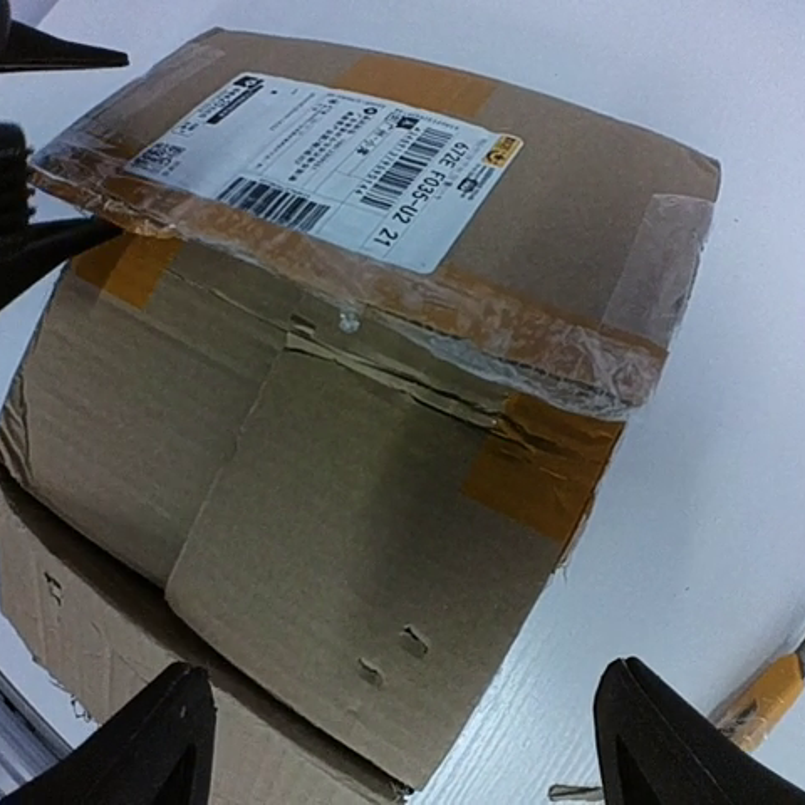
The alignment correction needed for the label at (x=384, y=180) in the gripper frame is 0.006 metres left and 0.074 metres up.
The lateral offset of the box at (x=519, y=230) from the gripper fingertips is 0.034 metres right.
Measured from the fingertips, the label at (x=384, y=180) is 0.147 metres away.
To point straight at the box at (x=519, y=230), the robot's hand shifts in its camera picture up.
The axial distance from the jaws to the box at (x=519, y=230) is 0.107 metres.
